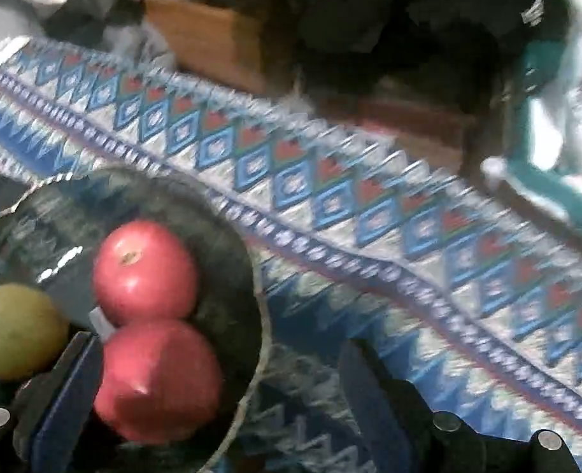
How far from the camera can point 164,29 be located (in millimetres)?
792

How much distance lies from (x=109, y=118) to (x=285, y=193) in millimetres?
193

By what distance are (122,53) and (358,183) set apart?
0.69 meters

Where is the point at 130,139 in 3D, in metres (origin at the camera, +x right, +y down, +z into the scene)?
(-0.146, -0.091, 0.333)

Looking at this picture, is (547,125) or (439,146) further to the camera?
(439,146)

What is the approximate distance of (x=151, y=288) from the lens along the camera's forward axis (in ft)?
0.70

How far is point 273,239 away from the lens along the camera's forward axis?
0.937 feet

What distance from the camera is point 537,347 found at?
0.781ft

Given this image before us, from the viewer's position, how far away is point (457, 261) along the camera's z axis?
0.25 metres

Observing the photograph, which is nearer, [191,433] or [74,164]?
[191,433]

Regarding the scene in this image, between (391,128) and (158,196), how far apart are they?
491 mm

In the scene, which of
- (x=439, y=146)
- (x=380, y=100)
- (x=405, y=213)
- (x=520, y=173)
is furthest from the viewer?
(x=380, y=100)

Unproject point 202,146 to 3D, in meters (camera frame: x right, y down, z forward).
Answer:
(-0.073, -0.076, 0.318)

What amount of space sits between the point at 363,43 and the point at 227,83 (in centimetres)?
46.2

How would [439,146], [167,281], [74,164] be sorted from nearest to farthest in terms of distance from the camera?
[167,281], [74,164], [439,146]

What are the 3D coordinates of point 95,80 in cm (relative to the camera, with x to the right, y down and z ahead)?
(-19.8, -16.6, 35.1)

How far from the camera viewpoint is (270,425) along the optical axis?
0.680 feet

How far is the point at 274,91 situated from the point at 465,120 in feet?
1.35

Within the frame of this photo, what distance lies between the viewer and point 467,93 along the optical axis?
620 millimetres

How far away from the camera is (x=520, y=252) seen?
0.26 m

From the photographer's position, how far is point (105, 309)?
21.7cm

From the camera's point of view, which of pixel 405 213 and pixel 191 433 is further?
pixel 405 213

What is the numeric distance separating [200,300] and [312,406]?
0.330ft
